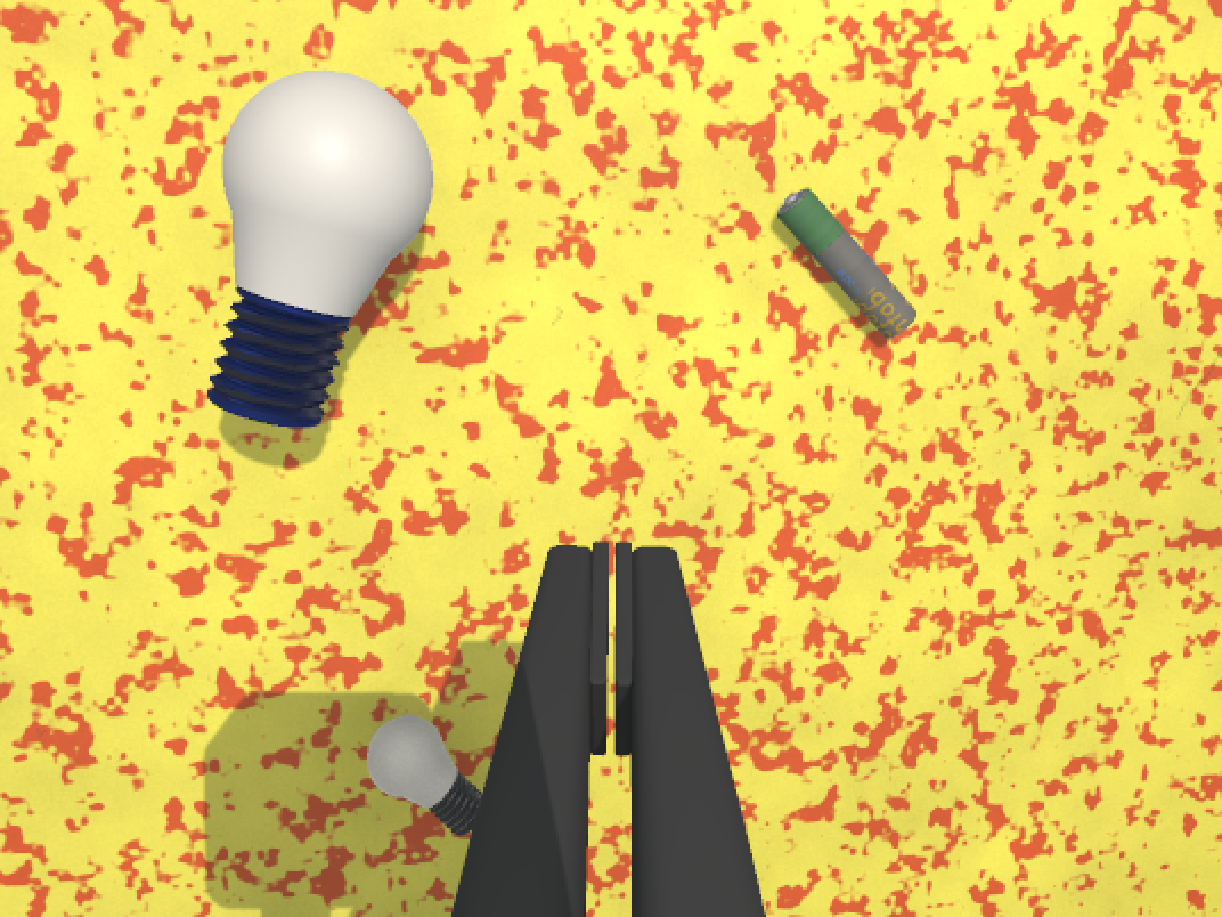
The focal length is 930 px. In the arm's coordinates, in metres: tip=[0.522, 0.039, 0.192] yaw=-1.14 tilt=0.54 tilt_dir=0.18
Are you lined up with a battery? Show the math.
Battery: pixel (846, 263)
Spot straight below the gripper: (551, 426)
Gap right in the image ≈ 0.074 m
Gap up in the image ≈ 0.043 m
Image right, in the arm's axes = (cos(yaw), sin(yaw)) = (cos(-1.14), sin(-1.14)) = (0.418, -0.909)
Image up, in the arm's axes = (-sin(yaw), cos(yaw)) = (0.909, 0.418)
Move = gap right × image right + gap up × image up = 0.074 × (0.418, -0.909) + 0.043 × (0.909, 0.418) = (0.070, -0.049) m
Goal = tip + move = (0.522, 0.039) + (0.070, -0.049) = (0.592, -0.010) m
Distance to move = √(0.070² + (-0.049)²) = 0.085 m
Lined up (within 0.02 m)? 0.085 ≥ 0.02, so no
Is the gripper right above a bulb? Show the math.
Bulb: pixel (311, 233)
Spot straight below the gripper: (551, 426)
Gap right in the image ≈ -0.051 m
Gap up in the image ≈ 0.049 m
Image right, in the arm's axes = (cos(yaw), sin(yaw)) = (cos(-1.14), sin(-1.14)) = (0.418, -0.909)
Image up, in the arm's axes = (-sin(yaw), cos(yaw)) = (0.909, 0.418)
Move = gap right × image right + gap up × image up = -0.051 × (0.418, -0.909) + 0.049 × (0.909, 0.418) = (0.023, 0.067) m
Goal = tip + move = (0.522, 0.039) + (0.023, 0.067) = (0.545, 0.106) m
Distance to move = √(0.023² + 0.067²) = 0.071 m
Lined up (within 0.02 m)? 0.071 ≥ 0.02, so no
